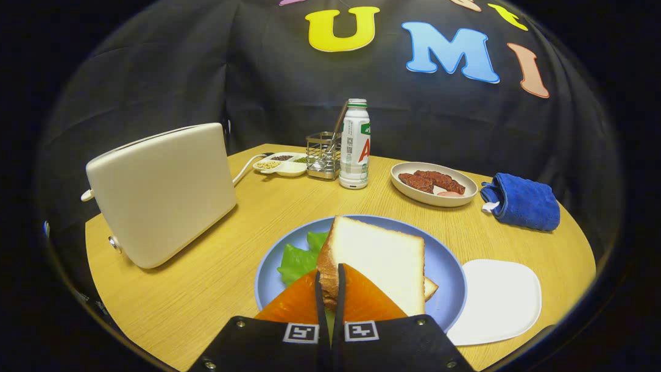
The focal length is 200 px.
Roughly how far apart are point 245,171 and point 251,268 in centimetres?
37.4

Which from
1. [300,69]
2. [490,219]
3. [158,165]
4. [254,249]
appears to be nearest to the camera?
[158,165]

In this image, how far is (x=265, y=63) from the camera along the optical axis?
2.390ft

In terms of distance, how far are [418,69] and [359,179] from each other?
0.558 m

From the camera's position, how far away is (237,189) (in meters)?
0.406

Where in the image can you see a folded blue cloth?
(521, 201)

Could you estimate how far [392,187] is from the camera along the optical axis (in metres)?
0.432

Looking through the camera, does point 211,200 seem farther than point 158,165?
Yes

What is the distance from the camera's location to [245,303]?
0.516ft

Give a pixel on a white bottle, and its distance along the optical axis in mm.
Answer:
(355, 144), 377 mm

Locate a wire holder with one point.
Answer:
(323,155)

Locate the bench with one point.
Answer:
(208, 282)

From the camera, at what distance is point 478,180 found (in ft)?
1.569

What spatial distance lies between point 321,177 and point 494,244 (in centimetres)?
39.5

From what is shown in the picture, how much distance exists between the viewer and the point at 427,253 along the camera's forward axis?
0.208 meters

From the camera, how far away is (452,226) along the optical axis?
0.287 m

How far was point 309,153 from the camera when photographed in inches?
18.50

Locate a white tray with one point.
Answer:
(500, 300)

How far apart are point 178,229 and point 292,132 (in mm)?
702

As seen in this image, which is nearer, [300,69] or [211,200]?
[211,200]

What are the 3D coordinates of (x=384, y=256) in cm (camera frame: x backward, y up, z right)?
(-15.6, -6.8, 4.6)

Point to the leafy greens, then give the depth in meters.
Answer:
[299,260], 0.190 meters

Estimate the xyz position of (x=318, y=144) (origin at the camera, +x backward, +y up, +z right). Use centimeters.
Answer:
(-44.9, 10.8, -2.6)
